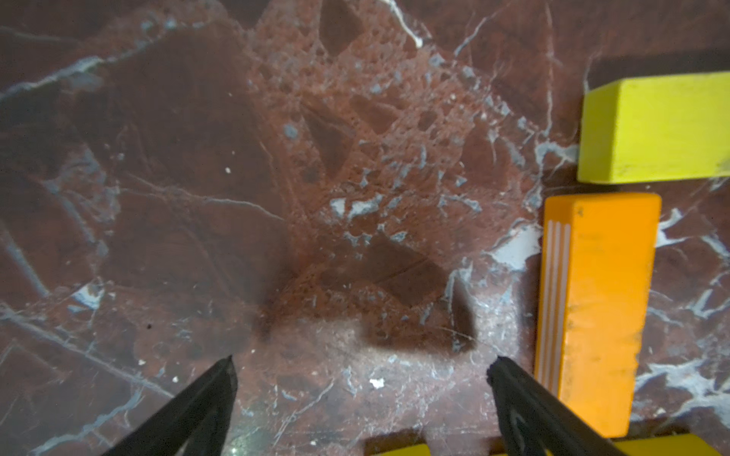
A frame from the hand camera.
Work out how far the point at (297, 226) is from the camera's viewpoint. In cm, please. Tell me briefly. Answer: The depth of the point at (297, 226) is 9.8cm.
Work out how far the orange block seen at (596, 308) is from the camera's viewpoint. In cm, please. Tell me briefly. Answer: The depth of the orange block seen at (596, 308) is 8.8cm.
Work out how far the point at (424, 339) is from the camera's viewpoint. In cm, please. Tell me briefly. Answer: The depth of the point at (424, 339) is 10.6cm.
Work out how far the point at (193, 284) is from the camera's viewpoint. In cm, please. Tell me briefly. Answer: The depth of the point at (193, 284) is 10.2cm.
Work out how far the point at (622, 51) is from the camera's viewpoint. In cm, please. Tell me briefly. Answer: The depth of the point at (622, 51) is 8.6cm.
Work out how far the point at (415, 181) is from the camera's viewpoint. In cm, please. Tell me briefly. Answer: The depth of the point at (415, 181) is 9.4cm.
